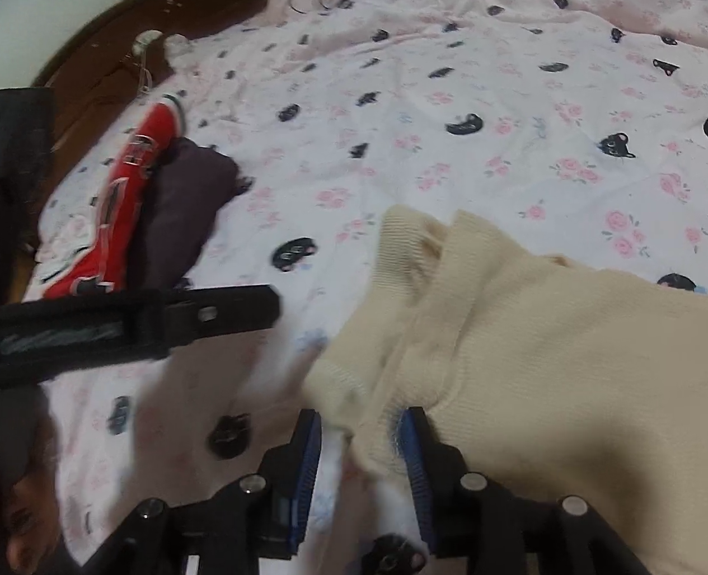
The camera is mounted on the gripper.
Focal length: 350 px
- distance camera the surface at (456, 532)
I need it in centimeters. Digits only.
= 6.2
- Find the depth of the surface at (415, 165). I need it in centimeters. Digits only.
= 24.5
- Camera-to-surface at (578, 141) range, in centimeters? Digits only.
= 18.9
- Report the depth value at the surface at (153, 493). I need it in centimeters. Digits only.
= 16.5
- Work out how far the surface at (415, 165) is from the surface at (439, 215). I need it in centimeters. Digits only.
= 6.2
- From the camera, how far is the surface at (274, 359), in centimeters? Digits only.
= 18.9
